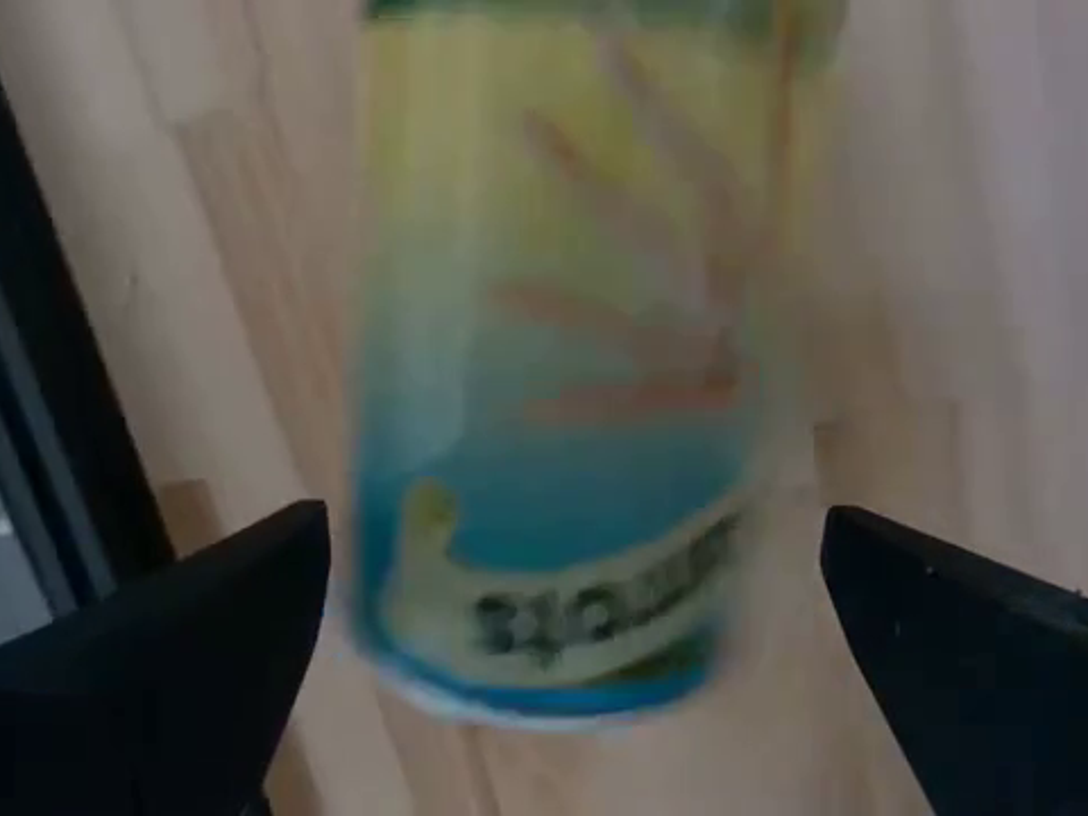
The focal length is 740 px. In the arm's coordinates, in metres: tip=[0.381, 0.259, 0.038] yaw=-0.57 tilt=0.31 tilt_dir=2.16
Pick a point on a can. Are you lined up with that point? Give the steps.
Can: at (576, 570)
Going straight down, the gripper lands at: (596, 544)
Offset right in the picture ≈ 0.002 m
Offset up in the picture ≈ 0.005 m (as if seen from straight overhead; perspective puts the point's pixel below the landing spot)
Picture right, in the arm's axes = (cos(yaw), sin(yaw)) = (cos(-0.57), sin(-0.57)) = (0.842, -0.540)
Picture up, in the arm's axes = (-sin(yaw), cos(yaw)) = (0.540, 0.842)
Move = offset right · picture right + offset up · picture up = 0.002 · (0.842, -0.540) + 0.005 · (0.540, 0.842) = (0.004, 0.003) m
New position = tip + move = (0.381, 0.259) + (0.004, 0.003) = (0.385, 0.262) m
Length of the move = √(0.004² + 0.003²) = 0.005 m
Lined up (within 0.02 m)? 0.005 < 0.02, so yes
